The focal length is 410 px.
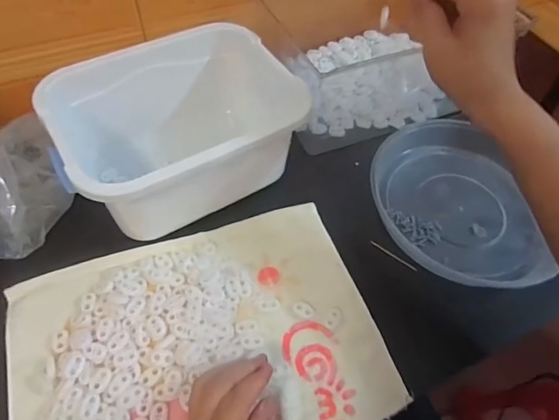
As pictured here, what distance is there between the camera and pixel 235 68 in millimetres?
532

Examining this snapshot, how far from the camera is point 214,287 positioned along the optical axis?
419 millimetres

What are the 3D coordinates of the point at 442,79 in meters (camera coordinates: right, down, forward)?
(0.131, -0.105, 0.333)

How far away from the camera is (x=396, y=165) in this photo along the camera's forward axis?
52.3 cm

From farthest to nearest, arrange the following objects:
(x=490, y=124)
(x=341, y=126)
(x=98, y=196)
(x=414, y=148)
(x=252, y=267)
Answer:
(x=341, y=126) > (x=414, y=148) > (x=252, y=267) > (x=98, y=196) > (x=490, y=124)

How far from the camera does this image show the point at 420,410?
0.552 meters

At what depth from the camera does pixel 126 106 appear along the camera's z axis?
19.57 inches

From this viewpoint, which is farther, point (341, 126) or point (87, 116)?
point (341, 126)

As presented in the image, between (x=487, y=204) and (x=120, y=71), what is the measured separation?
0.468 metres

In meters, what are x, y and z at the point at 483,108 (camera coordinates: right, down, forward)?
(0.159, -0.079, 0.323)

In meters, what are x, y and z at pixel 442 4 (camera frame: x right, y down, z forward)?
(0.133, -0.167, 0.338)

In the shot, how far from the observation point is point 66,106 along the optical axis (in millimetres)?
440

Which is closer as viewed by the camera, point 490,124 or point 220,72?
point 490,124

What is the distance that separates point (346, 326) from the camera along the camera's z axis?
41.4cm

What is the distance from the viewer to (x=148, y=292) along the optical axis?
421 mm

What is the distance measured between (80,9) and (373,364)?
508mm

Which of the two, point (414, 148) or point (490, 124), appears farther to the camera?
point (414, 148)

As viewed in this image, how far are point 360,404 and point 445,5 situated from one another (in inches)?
13.79

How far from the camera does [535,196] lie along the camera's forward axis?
0.336 metres

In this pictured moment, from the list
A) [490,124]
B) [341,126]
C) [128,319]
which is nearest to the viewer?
[490,124]

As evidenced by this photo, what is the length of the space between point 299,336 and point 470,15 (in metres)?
0.310

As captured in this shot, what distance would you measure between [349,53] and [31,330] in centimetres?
54.5

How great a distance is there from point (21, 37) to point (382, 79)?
0.472m
